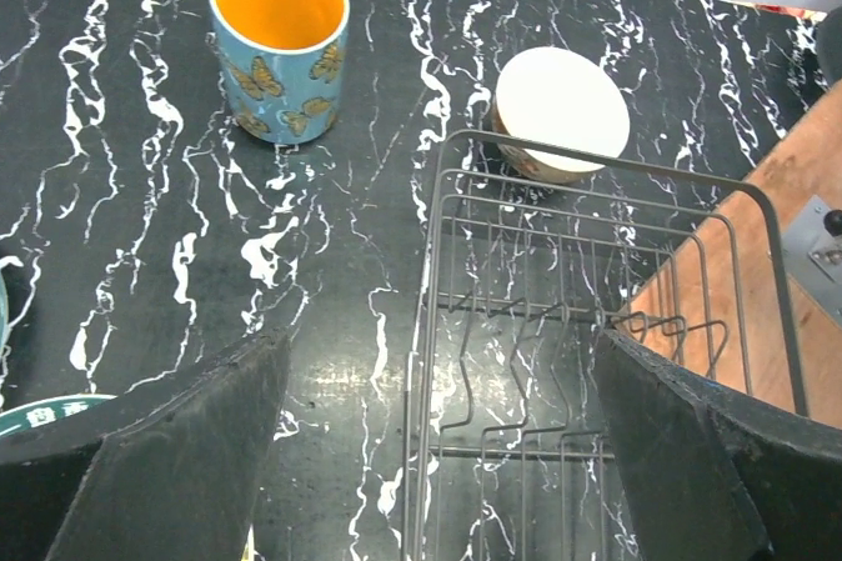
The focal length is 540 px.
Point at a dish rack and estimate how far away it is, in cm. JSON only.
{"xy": [545, 253], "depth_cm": 45.9}
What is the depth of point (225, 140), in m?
0.418
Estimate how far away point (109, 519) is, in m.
0.071
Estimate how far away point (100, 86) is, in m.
0.406
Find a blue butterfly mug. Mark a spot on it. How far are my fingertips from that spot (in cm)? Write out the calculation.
Where the fingertips would meet: at (440, 342), depth ≈ 14.9 cm
Blue butterfly mug: at (280, 10), depth ≈ 37.3 cm
Ahead = object depth − fingertip depth = 37.3 − 14.9 = 22.4 cm
Right of the fingertips ≈ -11.5 cm
Down from the fingertips ≈ -20.3 cm
Straight-line distance = √(ahead² + right² + down²) = √(22.4² + (-11.5)² + (-20.3)²) = 32.3 cm
